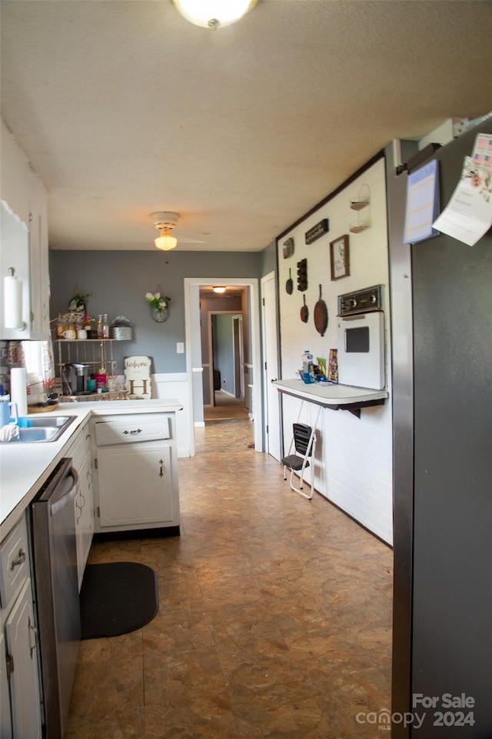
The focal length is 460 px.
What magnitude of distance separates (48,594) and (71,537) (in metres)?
0.41

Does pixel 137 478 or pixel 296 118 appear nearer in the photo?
pixel 296 118

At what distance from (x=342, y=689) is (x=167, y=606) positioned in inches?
37.2

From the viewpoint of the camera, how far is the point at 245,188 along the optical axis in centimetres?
332

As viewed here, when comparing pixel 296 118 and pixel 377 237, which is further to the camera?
pixel 377 237

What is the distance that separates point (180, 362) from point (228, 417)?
2796 mm

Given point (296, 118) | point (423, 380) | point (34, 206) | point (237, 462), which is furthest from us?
point (237, 462)

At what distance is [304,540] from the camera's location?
302 cm

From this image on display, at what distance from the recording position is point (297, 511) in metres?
3.56

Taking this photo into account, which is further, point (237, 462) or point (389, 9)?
point (237, 462)

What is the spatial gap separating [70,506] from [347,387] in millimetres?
2005

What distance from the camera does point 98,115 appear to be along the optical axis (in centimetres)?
223

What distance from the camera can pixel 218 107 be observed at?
7.15 feet

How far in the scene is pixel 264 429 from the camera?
18.0 ft

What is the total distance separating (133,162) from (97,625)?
252 centimetres

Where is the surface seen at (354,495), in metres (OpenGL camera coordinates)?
(0.78, -0.91, -3.35)

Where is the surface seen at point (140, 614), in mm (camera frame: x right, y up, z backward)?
(-510, -1182, -2236)

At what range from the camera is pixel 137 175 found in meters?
3.01

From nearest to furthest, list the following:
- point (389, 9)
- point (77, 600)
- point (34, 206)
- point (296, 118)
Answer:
point (389, 9) → point (77, 600) → point (296, 118) → point (34, 206)

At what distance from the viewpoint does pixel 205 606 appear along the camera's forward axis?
7.54 ft

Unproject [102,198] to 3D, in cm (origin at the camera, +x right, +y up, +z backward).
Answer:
(-107, 127, -346)

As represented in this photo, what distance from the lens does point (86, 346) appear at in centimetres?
514

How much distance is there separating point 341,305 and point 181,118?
5.38ft
